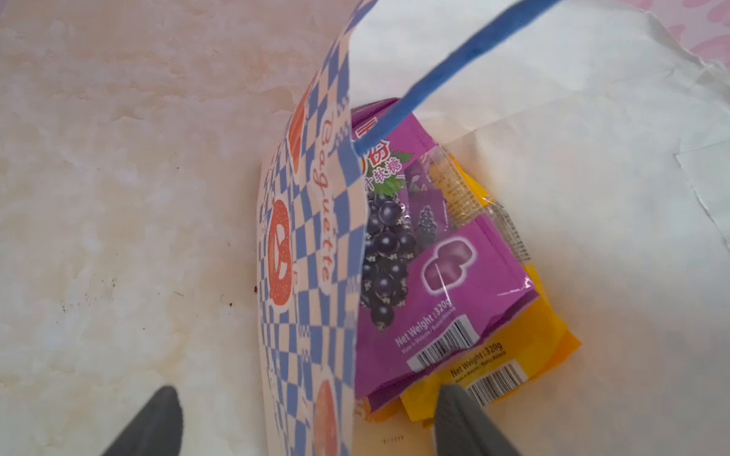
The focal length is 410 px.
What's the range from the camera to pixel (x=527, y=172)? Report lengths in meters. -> 0.320 meters
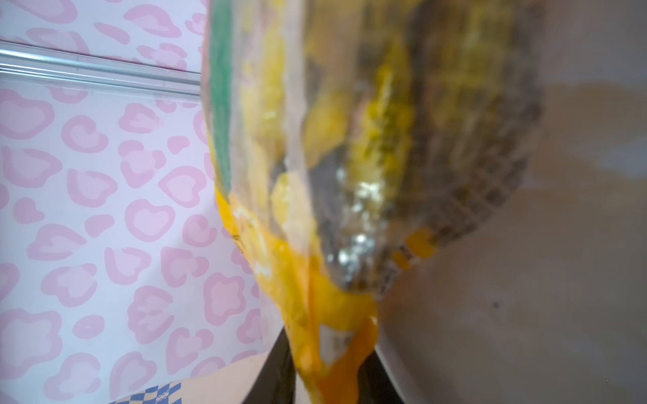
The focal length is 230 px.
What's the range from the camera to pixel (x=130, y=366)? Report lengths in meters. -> 0.368 meters
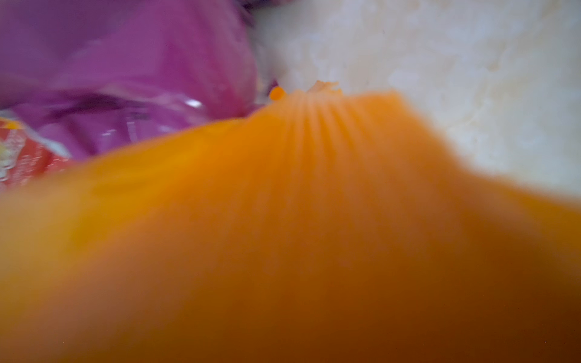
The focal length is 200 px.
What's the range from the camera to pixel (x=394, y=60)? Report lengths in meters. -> 0.153 meters
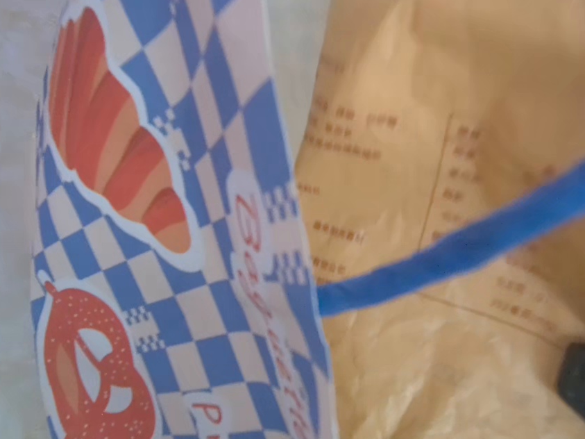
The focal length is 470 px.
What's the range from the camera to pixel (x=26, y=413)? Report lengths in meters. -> 0.294 meters
